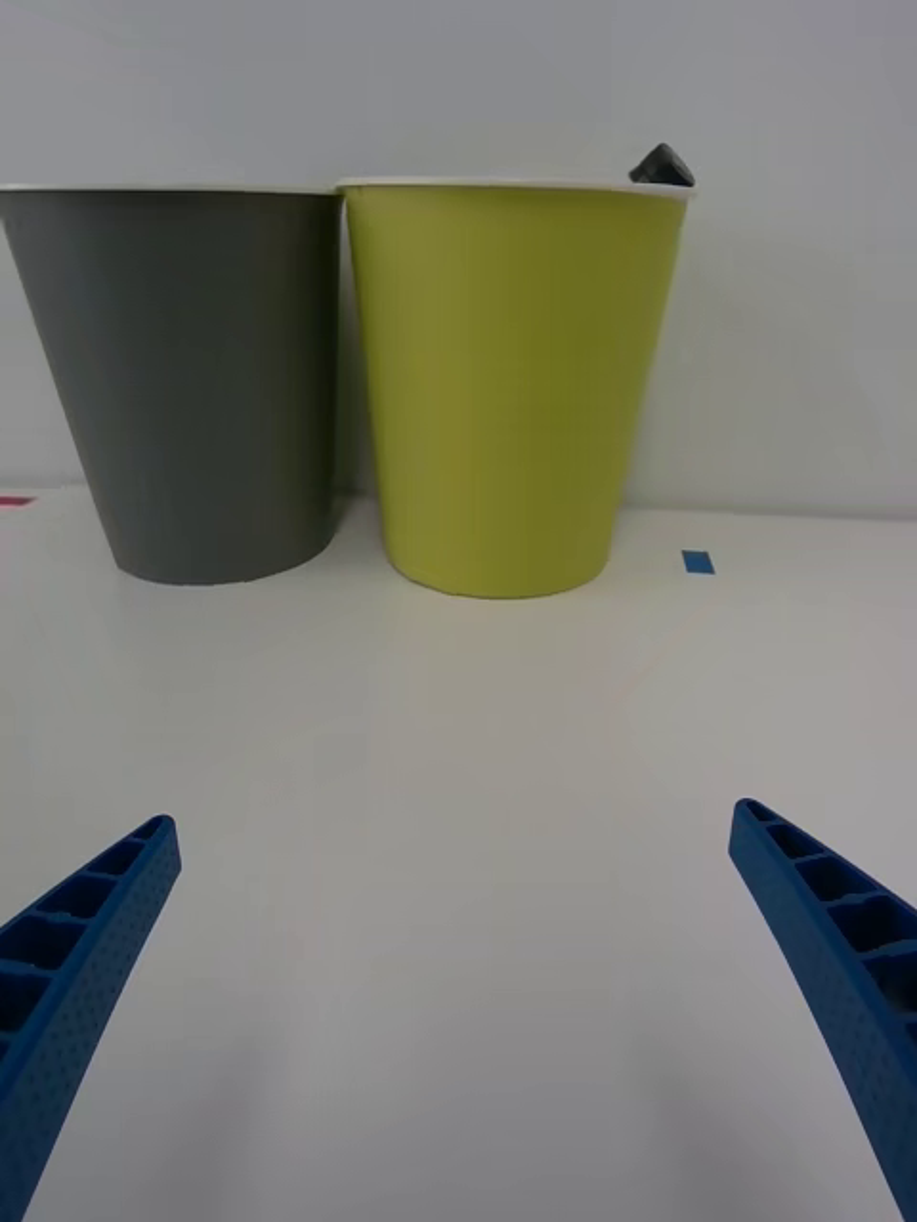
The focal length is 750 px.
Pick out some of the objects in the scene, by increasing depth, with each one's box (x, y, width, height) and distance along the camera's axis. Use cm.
yellow-green paper cup: [342, 179, 348, 419], 38.6 cm
black plastic object: [0, 189, 340, 395], 40.6 cm
black plastic object: [629, 143, 66, 44], 40.6 cm
blue tape piece: [682, 550, 32, 25], 52.8 cm

